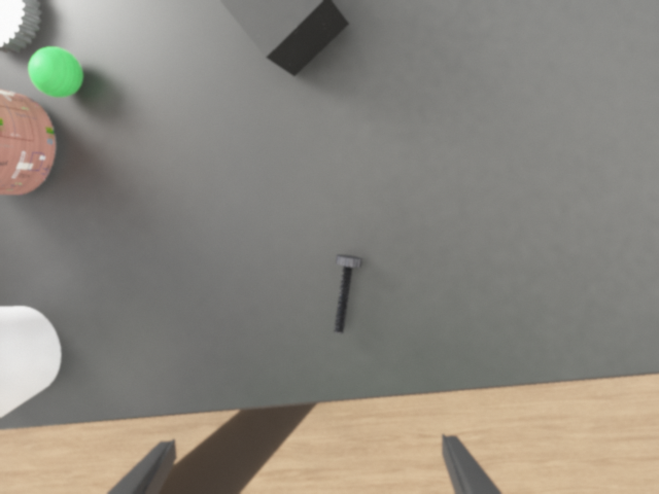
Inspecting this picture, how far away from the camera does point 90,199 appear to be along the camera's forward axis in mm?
351

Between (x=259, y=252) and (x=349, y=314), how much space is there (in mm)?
64

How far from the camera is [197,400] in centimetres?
34.0

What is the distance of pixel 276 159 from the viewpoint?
313 millimetres

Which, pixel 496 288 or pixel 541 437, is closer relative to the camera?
pixel 496 288

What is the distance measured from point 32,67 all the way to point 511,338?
0.314 meters

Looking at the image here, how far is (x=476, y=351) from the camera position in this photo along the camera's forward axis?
29.0cm

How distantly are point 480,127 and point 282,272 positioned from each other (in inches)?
5.34

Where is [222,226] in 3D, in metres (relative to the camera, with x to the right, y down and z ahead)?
(-0.064, -0.012, 0.326)

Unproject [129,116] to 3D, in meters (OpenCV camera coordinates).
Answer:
(-0.125, -0.081, 0.339)

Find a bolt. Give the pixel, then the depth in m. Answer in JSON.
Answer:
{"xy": [344, 288], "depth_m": 0.298}

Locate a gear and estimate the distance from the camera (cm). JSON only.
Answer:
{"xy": [18, 24], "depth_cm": 34.1}

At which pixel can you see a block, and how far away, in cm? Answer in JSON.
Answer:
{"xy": [288, 28], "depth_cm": 26.3}

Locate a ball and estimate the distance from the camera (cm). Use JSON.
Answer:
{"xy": [56, 72], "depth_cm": 32.1}

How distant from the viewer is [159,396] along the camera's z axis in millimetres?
347

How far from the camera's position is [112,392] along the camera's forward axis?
357mm

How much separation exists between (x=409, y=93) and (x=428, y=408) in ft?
2.791

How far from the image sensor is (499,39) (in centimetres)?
27.5

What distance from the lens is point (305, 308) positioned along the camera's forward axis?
0.315m

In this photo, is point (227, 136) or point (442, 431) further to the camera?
point (442, 431)
